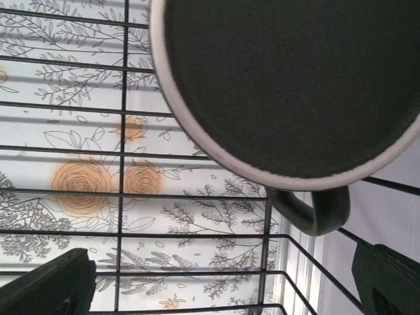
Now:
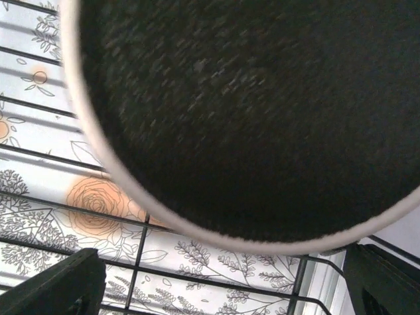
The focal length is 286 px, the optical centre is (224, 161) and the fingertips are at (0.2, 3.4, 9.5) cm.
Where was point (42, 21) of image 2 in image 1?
out of view
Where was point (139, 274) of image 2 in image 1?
[133, 241]
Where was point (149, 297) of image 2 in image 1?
[146, 260]
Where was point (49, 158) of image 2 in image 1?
[27, 150]
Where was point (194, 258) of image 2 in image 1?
[180, 219]
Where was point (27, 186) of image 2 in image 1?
[11, 181]
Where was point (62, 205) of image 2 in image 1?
[48, 191]
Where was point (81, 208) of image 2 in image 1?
[67, 190]
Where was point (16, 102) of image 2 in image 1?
out of view
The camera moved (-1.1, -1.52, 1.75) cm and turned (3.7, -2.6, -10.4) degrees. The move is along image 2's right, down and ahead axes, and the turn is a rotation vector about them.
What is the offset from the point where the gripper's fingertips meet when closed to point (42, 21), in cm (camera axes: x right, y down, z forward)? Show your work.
Same point in image 1: out of view, so can't triangulate
Estimated depth: about 17.6 cm
Right of the camera: about -11.4 cm
Down from the camera: about -8.8 cm
Offset = (right, down, depth) - fingertips = (-11.4, -8.8, 17.6) - (0.2, 3.4, 9.5) = (-11.6, -12.2, 8.1) cm
Would closing now pinch that exact spot? no
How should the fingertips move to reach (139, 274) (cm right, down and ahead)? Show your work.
Same point in image 1: (133, 241)
Lens distortion: small
Corrected for the turn = (133, 241) rotated by (-3.7, 2.6, 10.4) degrees = (131, 243)
Disparity in y = 243 - 274 = -31 px
Pixels from centre = 243 - 161 = 82 px
Depth = (focal length * move down - pixels from centre * move ahead) / disparity = (286 * (-1.52) - 82 * 1.75) / (-31) = (-434.72 - 143.5) / (-31) = -578.22 / (-31) = 18.7 cm
Right of the camera = (x - centre x) * depth / focal length = (139 - 224) * 18.7 / 286 = -5.6 cm
Down from the camera = (y - centre y) * depth / focal length = (274 - 161) * 18.7 / 286 = 7.4 cm
Offset = (right, down, depth) - fingertips = (-5.6, 7.4, 18.7) - (0.2, 3.4, 9.5) = (-5.8, 4.0, 9.2) cm
Would closing now pinch that exact spot? no
